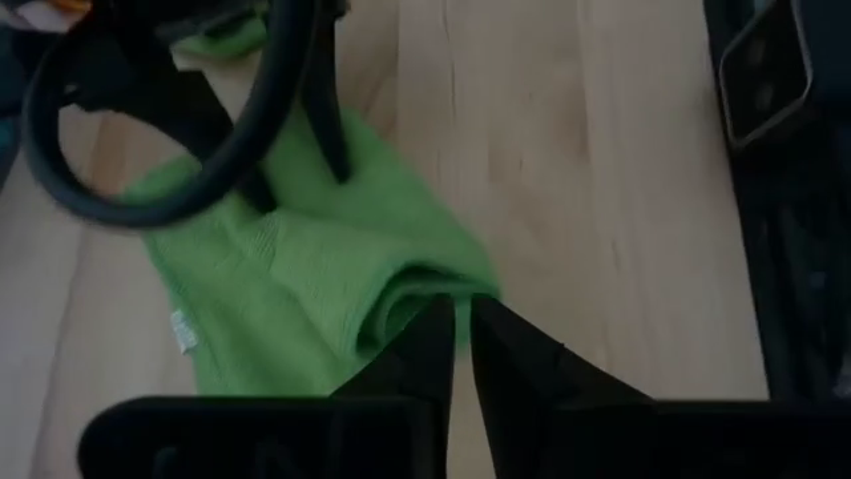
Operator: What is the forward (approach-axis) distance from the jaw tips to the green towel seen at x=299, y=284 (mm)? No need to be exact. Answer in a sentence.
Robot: Ignoring sideways offset, the green towel seen at x=299, y=284 is ahead of the fingertips along the gripper's pointing direction by 65 mm.
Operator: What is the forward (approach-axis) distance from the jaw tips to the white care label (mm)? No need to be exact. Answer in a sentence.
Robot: Ignoring sideways offset, the white care label is ahead of the fingertips along the gripper's pointing direction by 85 mm.
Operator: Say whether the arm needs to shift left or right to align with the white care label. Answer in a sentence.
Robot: Compared with the jaws, the white care label is off to the left.
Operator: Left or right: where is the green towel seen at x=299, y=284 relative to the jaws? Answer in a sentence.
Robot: In the photo, the green towel seen at x=299, y=284 is found to the left of the gripper.
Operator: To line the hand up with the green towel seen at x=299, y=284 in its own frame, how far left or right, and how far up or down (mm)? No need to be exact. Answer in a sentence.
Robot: Aligning the claw with the green towel seen at x=299, y=284 in the gripper's frame takes 64 mm to the left and 21 mm down.
